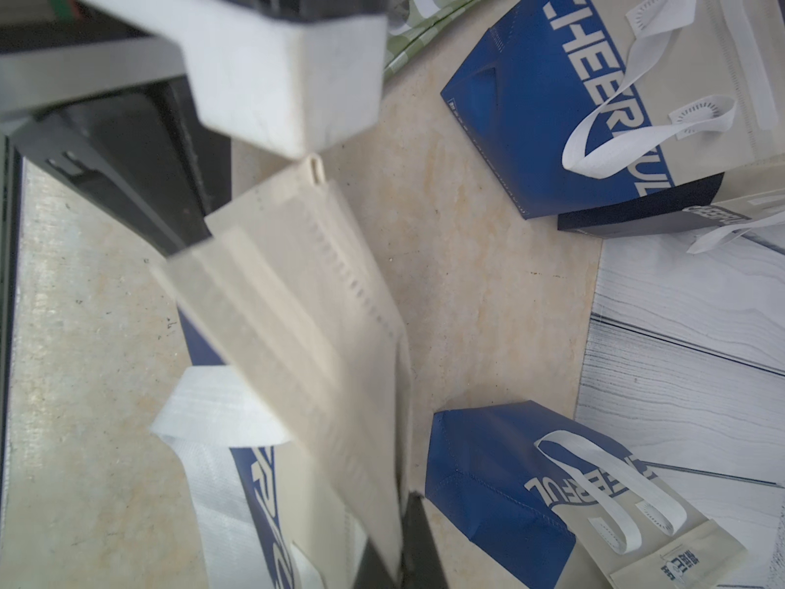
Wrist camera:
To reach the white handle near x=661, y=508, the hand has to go right.
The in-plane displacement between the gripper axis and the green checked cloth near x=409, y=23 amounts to 0.4 centimeters to the right and 18.4 centimeters up.
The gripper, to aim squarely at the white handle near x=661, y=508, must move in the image down.
